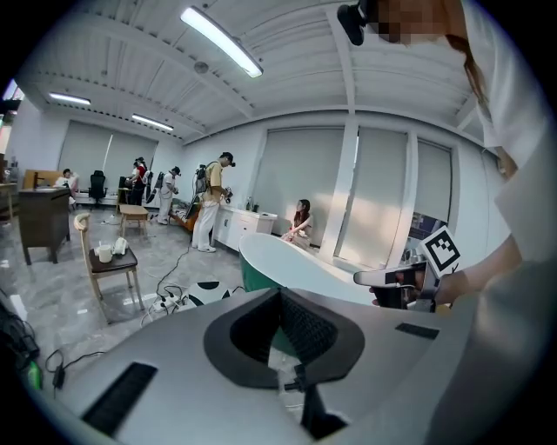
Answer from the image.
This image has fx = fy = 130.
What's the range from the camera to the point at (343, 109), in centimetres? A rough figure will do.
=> 158
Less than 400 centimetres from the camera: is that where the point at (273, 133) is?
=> yes
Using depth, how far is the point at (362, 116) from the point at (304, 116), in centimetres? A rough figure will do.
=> 102
